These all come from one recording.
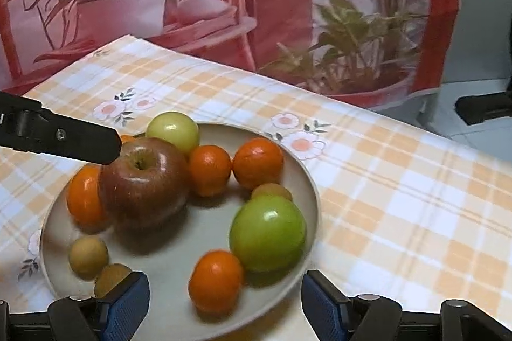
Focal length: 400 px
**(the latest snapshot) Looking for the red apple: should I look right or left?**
Left

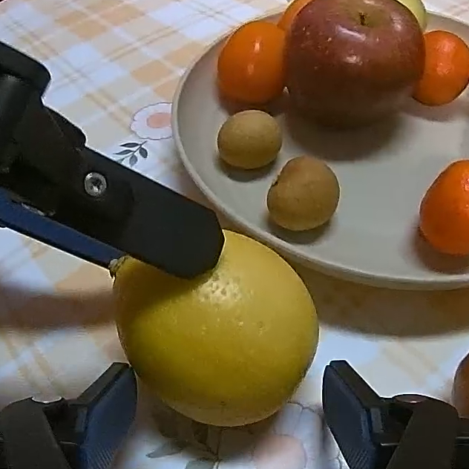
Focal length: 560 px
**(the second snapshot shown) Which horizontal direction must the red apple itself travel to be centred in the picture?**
Left

